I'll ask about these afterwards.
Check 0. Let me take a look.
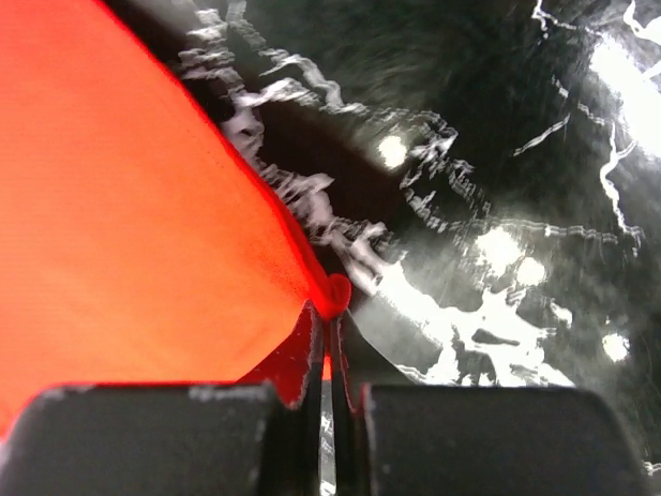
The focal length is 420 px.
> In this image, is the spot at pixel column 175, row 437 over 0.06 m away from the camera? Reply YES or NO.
NO
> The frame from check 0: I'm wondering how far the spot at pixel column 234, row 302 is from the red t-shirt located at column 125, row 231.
Around 0.060 m
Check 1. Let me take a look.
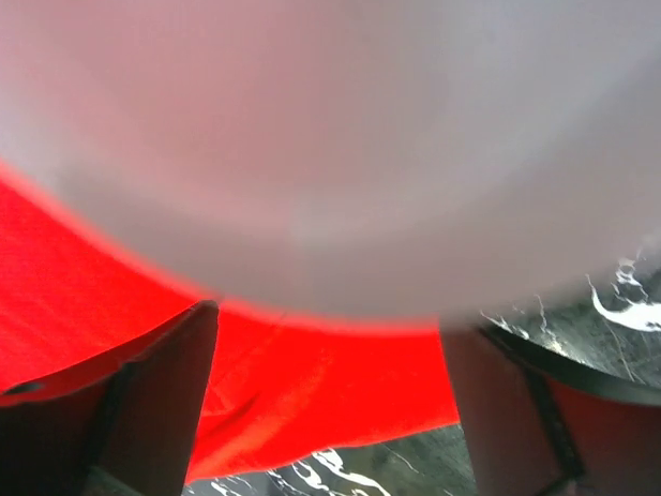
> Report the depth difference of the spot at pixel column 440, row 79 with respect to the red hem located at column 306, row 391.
Around -0.116 m
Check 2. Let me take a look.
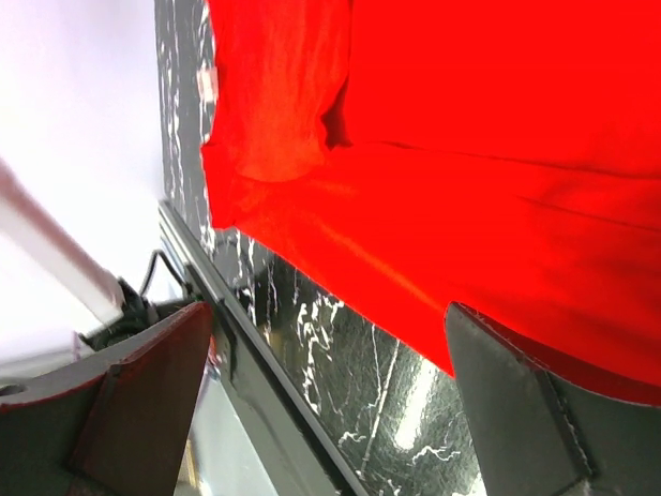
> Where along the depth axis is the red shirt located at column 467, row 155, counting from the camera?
Around 0.175 m
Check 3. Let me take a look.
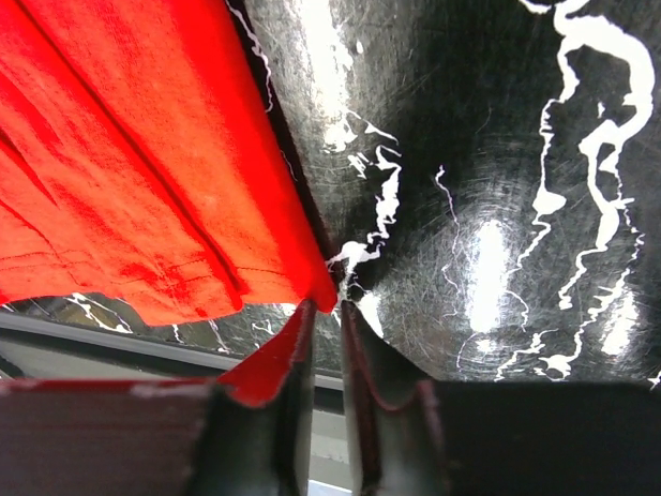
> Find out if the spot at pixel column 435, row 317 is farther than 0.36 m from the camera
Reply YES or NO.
NO
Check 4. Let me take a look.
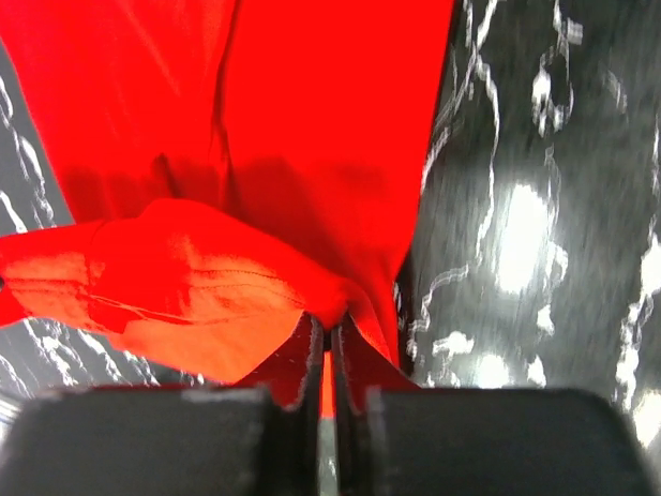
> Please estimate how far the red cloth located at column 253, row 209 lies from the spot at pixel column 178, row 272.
Around 0.053 m
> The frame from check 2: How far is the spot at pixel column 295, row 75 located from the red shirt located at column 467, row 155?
Around 0.156 m
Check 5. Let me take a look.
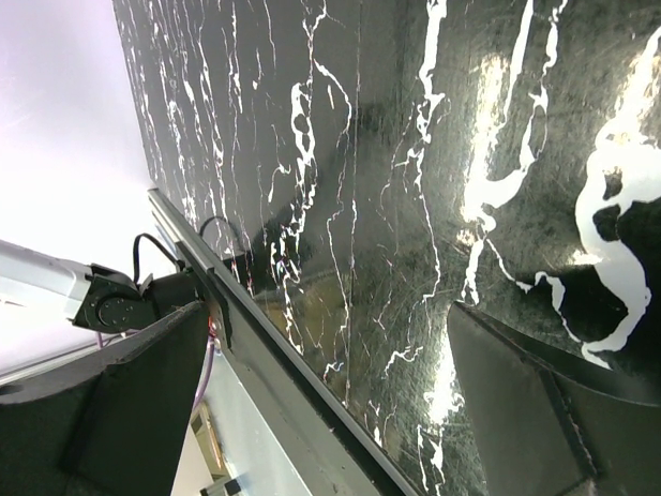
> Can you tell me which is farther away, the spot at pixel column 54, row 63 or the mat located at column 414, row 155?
The spot at pixel column 54, row 63
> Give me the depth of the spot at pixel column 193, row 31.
Around 0.348 m
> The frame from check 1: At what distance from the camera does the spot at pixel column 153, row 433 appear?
Around 0.096 m
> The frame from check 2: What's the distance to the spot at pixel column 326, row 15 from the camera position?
Around 0.239 m
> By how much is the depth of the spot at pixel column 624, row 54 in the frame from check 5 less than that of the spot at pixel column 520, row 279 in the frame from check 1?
0.055 m
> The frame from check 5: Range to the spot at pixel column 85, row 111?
Around 0.662 m
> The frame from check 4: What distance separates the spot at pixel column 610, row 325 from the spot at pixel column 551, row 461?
Around 0.191 m
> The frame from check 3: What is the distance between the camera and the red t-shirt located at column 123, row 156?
Around 0.117 m
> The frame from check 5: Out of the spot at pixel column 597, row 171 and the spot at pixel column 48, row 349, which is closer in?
The spot at pixel column 597, row 171
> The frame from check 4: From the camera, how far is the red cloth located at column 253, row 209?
Around 0.225 m
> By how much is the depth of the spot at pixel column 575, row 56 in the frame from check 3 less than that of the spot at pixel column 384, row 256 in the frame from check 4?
0.131 m
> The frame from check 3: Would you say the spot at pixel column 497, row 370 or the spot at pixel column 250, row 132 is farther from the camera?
The spot at pixel column 497, row 370
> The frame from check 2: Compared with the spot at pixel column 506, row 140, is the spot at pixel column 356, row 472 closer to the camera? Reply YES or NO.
NO
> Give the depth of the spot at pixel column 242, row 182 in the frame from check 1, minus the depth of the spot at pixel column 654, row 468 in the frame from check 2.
0.116 m
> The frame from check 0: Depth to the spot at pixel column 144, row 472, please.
Around 0.029 m
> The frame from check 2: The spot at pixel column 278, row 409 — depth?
Around 0.407 m
